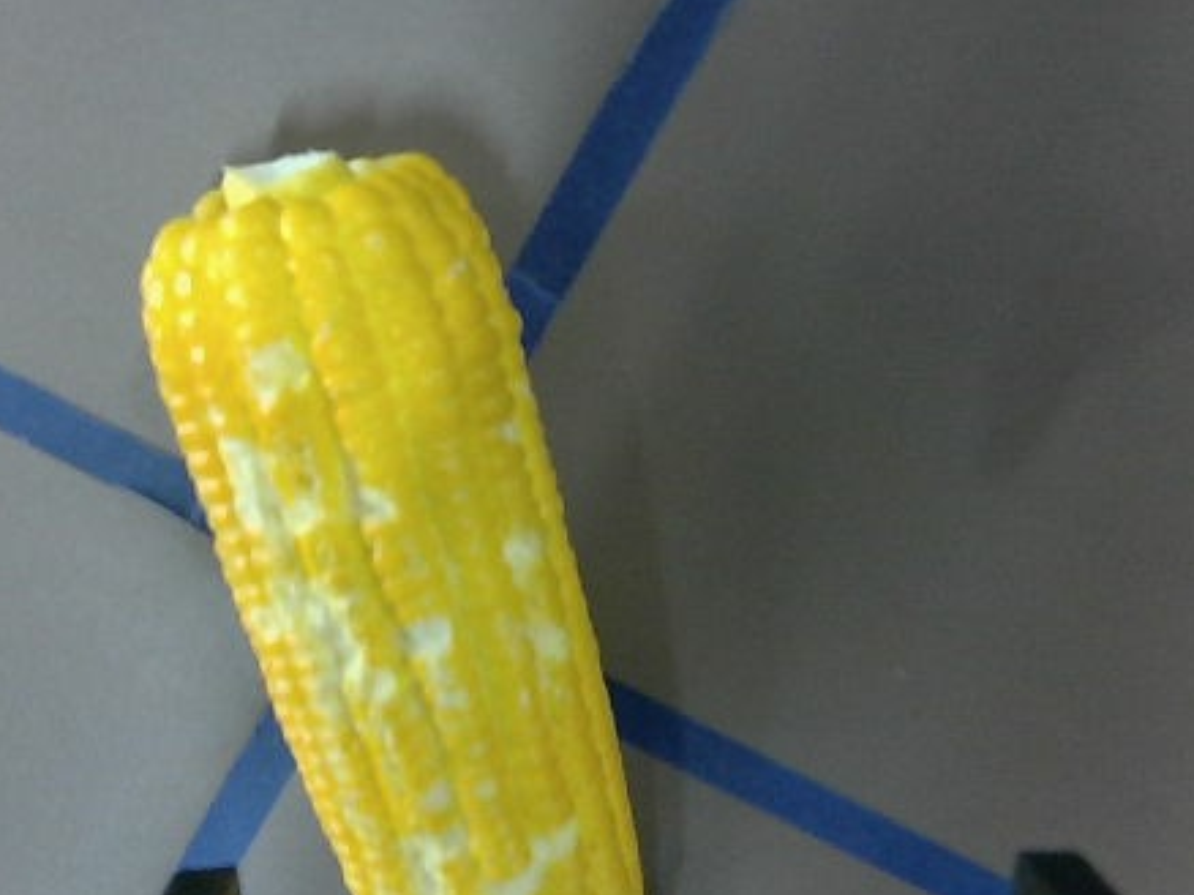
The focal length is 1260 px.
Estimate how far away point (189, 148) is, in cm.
19.7
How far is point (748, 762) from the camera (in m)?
0.23
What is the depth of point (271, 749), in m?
0.23
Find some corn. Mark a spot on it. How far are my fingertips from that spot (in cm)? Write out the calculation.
Where the fingertips would meet: pixel (617, 890), depth ≈ 16.0 cm
Corn: pixel (328, 315), depth ≈ 15.9 cm
Forward = object depth − fingertip depth = 15.9 − 16.0 = -0.1 cm
Right of the fingertips ≈ -3.6 cm
Down from the fingertips ≈ -7.3 cm
Straight-line distance = √(forward² + right² + down²) = √((-0.1)² + (-3.6)² + (-7.3)²) = 8.1 cm
